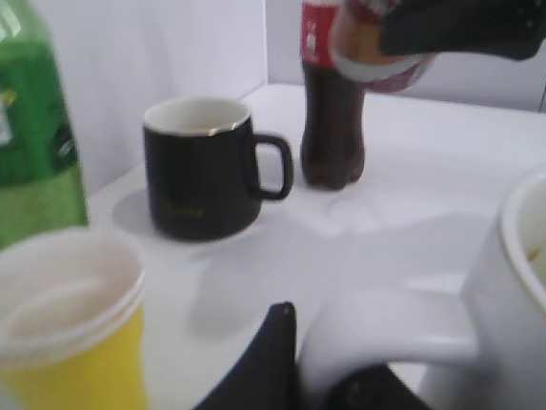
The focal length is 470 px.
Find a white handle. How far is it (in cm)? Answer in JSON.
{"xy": [372, 328], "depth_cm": 7.7}
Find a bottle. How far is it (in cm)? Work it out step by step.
Position in the image: (332, 145)
Edge pixels: (307, 95), (363, 95)
Size in pixels = 363 − 307 = 56 px
Actual size ≈ 4.8 cm
Depth = focal length × actual size ÷ size in pixels = 470 × 4.8 ÷ 56 = 40.3 cm
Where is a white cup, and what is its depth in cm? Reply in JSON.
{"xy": [512, 348], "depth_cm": 7.2}
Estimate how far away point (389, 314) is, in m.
0.079
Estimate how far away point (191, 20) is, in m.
0.511
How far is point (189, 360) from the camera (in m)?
0.262
